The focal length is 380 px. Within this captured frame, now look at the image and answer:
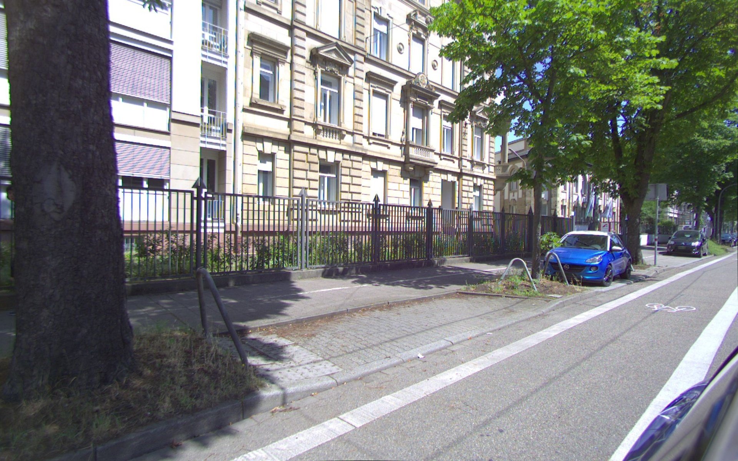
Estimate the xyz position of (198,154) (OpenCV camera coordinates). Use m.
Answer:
(-6.17, -2.57, 14.23)

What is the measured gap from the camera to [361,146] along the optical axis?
18393mm

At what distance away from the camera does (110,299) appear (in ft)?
21.3

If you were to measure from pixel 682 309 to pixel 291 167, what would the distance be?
13.1 m

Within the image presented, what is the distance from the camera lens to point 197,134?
13476 mm

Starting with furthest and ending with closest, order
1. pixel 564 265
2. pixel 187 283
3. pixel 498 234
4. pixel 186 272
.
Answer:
1. pixel 498 234
2. pixel 564 265
3. pixel 186 272
4. pixel 187 283

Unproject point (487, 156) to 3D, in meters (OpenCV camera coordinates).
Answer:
(8.57, -4.63, 26.40)

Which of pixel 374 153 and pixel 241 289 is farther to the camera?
pixel 374 153

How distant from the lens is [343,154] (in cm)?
1769

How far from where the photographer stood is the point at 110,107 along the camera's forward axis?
3105 millimetres

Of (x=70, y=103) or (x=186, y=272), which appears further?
(x=186, y=272)

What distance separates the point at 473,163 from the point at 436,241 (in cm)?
1294

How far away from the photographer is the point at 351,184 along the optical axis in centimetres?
1811

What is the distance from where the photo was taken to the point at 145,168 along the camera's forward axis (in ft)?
40.7

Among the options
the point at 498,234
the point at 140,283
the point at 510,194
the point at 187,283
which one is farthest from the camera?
the point at 510,194

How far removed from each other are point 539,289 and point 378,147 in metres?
12.6

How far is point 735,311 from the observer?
23.0 ft

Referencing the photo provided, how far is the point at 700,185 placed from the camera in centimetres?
2686

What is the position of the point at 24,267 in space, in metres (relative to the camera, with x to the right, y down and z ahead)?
(-2.46, 0.29, 2.77)

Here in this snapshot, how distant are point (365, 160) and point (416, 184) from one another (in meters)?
4.25

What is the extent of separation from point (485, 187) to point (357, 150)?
38.9 feet

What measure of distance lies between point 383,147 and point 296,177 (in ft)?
18.6

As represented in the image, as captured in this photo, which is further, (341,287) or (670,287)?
(670,287)
